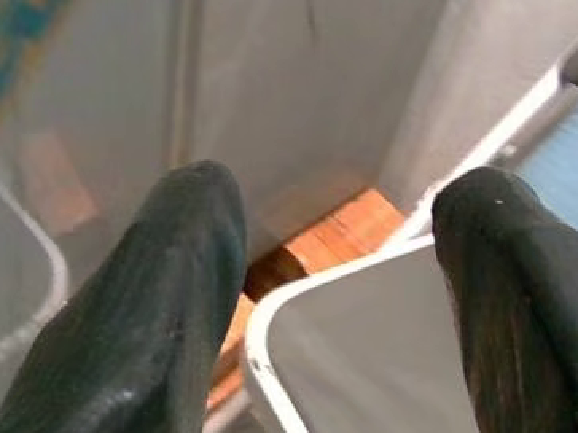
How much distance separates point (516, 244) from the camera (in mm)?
74

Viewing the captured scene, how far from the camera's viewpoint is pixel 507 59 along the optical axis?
790 millimetres

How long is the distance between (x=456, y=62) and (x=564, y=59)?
298 millimetres

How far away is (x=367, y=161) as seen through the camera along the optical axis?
0.928 metres

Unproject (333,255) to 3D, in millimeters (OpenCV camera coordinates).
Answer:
(61, 52, 900)

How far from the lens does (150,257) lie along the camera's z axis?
2.76 inches

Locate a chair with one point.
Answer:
(293, 327)

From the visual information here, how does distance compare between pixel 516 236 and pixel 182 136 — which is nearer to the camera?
pixel 516 236

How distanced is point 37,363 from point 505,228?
54 mm

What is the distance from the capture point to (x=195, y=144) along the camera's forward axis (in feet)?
1.813

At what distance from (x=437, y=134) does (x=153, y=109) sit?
20.80 inches

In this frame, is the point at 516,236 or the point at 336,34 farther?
the point at 336,34

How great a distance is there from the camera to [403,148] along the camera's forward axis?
3.154 ft

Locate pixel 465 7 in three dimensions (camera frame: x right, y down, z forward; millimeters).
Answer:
(223, -264, 795)

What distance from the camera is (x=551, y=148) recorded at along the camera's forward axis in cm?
51.2

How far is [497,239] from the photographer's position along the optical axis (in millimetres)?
78

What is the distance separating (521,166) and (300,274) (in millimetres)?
413
